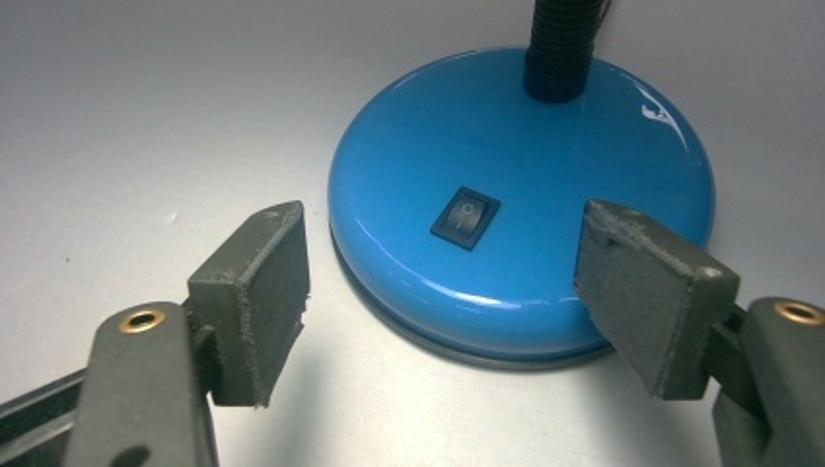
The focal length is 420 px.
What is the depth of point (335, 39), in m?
0.252
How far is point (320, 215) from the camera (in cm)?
17.9
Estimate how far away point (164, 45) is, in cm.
27.0
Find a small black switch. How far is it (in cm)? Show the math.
Pixel: (466, 218)
Opposite edges: (449, 206), (483, 228)
Size in the image = sqrt((483 - 449)**2 + (228 - 206)**2) = 40 px
Physical size ~ 1.3 cm
Depth = focal length * physical size / size in the image = 420 * 1.3 / 40 = 13.7 cm
